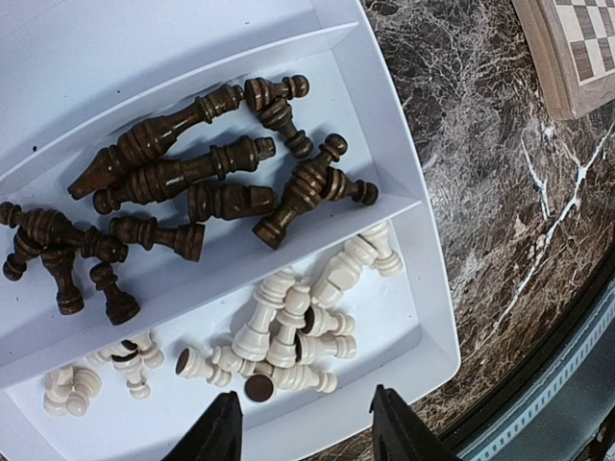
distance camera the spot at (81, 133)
4.1 inches
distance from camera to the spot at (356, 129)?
6.0 inches
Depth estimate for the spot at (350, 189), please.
5.8 inches
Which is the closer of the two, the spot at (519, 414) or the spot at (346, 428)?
the spot at (346, 428)
